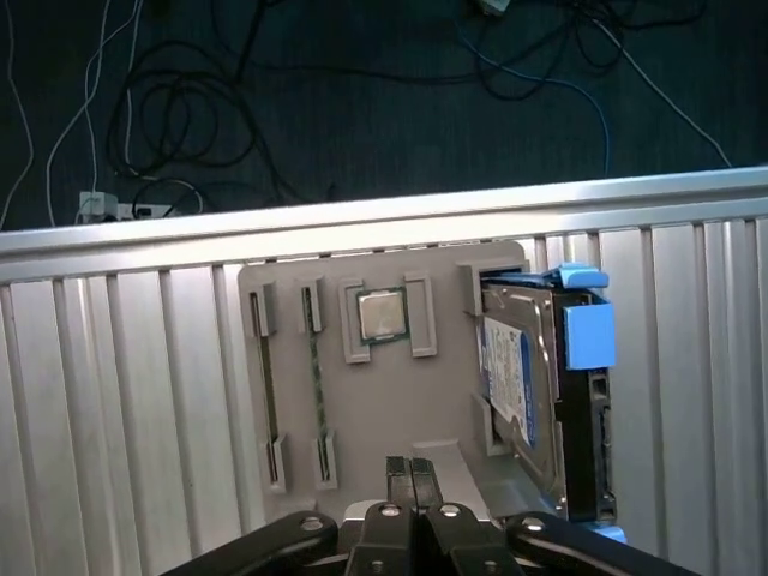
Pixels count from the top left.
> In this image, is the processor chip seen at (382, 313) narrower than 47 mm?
yes
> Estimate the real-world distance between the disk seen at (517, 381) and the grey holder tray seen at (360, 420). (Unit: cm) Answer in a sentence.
Measured in 3D, the distance from the disk seen at (517, 381) to the grey holder tray seen at (360, 420) is 14.0 cm.
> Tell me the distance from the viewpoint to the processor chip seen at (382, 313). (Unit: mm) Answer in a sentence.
The depth of the processor chip seen at (382, 313) is 336 mm.
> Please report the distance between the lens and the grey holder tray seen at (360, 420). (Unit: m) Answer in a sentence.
The distance between the lens and the grey holder tray seen at (360, 420) is 0.349 m.
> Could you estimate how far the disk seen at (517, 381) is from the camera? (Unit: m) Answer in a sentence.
From where the picture was taken, the disk seen at (517, 381) is about 0.251 m away.
